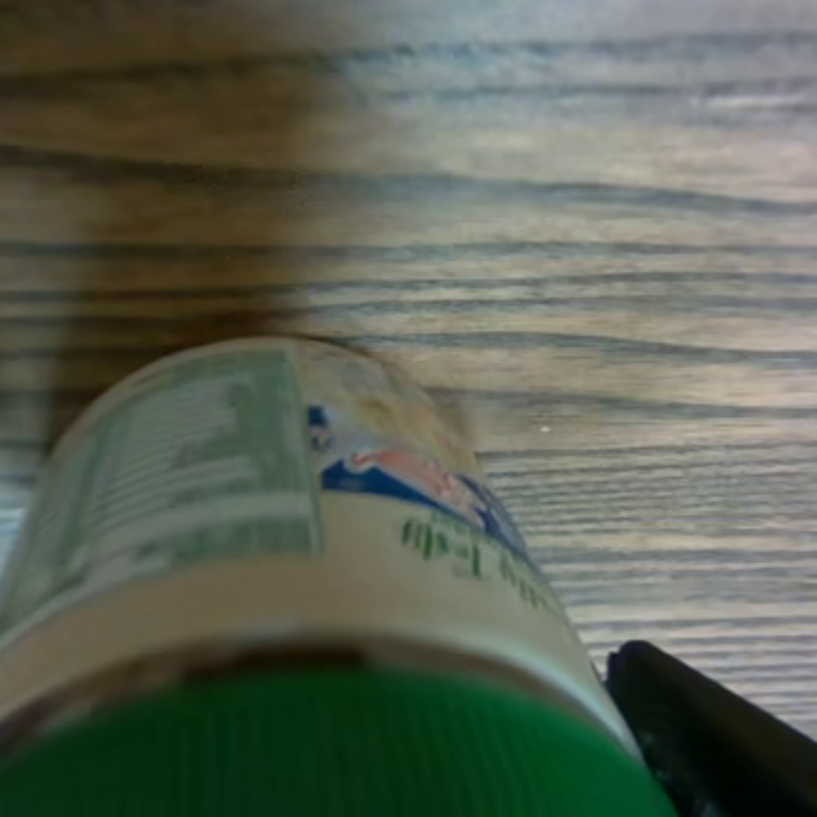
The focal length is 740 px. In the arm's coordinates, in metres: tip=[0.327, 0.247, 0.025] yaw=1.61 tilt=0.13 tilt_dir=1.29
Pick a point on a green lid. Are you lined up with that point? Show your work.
Green lid: at (300, 740)
Going straight down, the gripper lands at: (280, 540)
Gap right in the image ≈ -0.004 m
Gap up in the image ≈ 0.029 m (measured parallel to the ground, though from here the point appears below the landing spot)
Image right, in the arm's axes = (cos(yaw), sin(yaw)) = (cos(1.61), sin(1.61)) = (-0.039, 0.999)
Image up, in the arm's axes = (-sin(yaw), cos(yaw)) = (-0.999, -0.039)
Move = gap right * image right + gap up * image up = -0.004 * (-0.039, 0.999) + 0.029 * (-0.999, -0.039) = (-0.029, -0.005) m
Target = tip + move = (0.327, 0.247) + (-0.029, -0.005) = (0.298, 0.242) m
Length of the move = sqrt((-0.029)^2 + (-0.005)^2) = 0.029 m
Lined up (within 0.02 m)? 0.029 >= 0.02, so no
